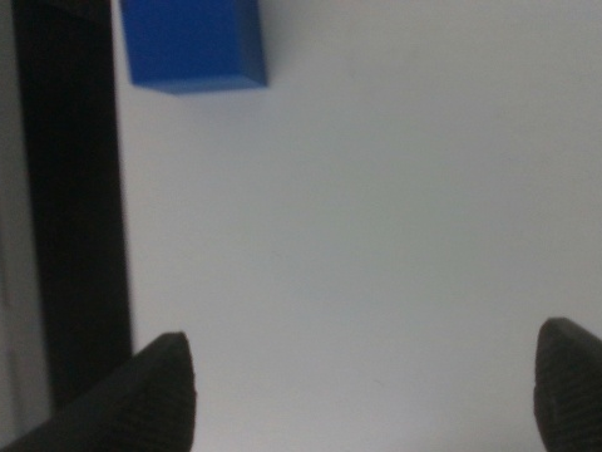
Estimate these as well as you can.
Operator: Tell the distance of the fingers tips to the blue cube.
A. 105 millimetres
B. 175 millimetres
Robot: B.
